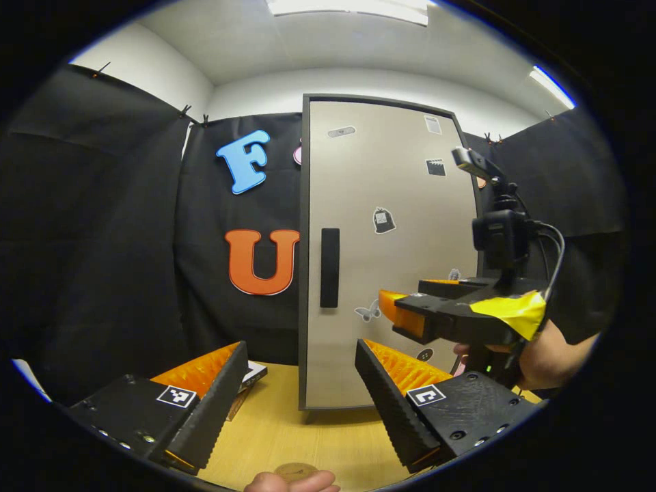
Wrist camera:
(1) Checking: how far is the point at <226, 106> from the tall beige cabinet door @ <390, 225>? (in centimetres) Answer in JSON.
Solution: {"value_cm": 120.3}
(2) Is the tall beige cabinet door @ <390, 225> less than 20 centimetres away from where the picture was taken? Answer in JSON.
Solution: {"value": false}
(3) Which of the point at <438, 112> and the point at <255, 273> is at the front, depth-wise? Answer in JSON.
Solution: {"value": "point at <438, 112>"}
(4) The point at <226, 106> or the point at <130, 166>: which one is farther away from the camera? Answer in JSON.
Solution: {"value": "point at <226, 106>"}
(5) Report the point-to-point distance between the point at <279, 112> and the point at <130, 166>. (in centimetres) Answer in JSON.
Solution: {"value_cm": 77.6}
